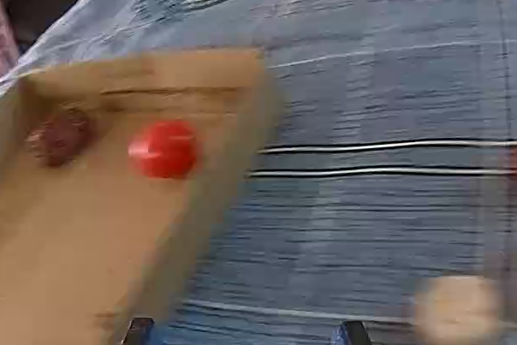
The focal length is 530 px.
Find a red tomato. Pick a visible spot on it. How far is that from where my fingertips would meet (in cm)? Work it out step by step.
Where the fingertips would meet: pixel (247, 343), depth ≈ 12.9 cm
Red tomato: pixel (163, 150), depth ≈ 25.8 cm
Forward = object depth - fingertip depth = 25.8 - 12.9 = 12.9 cm
Right of the fingertips ≈ -4.1 cm
Down from the fingertips ≈ -6.0 cm
Distance = √(forward² + right² + down²) = √(12.9² + (-4.1)² + (-6.0)²) = 14.8 cm
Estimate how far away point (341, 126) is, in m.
0.255
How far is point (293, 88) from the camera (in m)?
0.289
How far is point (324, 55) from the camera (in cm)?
30.0
